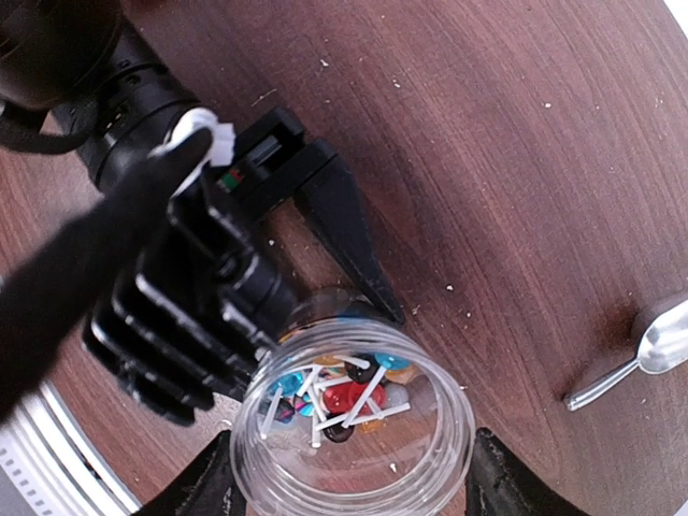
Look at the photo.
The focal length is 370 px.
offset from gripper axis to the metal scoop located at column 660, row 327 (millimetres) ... 239 right and 47 down
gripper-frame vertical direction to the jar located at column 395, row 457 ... down
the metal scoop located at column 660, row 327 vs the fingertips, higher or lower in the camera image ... higher
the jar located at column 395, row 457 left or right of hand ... right
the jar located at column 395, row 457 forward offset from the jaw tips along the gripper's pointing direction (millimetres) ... 79
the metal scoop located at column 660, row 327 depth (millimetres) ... 207
